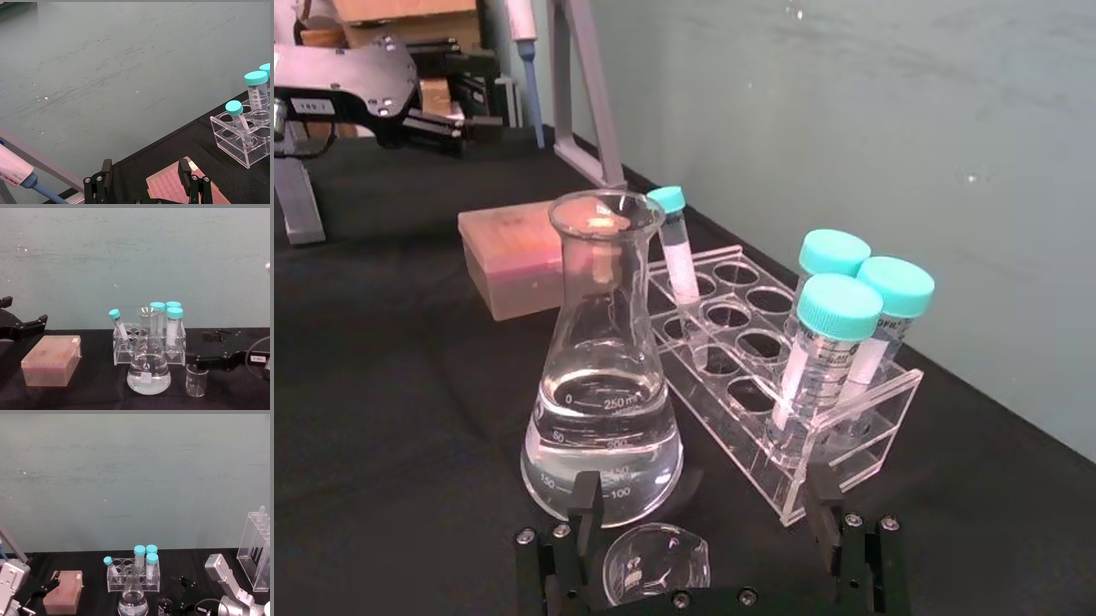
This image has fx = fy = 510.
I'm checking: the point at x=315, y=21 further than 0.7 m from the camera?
yes

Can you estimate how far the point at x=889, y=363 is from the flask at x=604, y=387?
0.141 m

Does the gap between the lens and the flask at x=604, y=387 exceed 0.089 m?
yes

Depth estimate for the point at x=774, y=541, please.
0.251 m

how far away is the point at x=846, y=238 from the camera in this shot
0.262 m

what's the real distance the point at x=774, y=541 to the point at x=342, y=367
0.281 m

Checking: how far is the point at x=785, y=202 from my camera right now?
0.832 m

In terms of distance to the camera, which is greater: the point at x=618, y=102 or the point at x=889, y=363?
the point at x=618, y=102

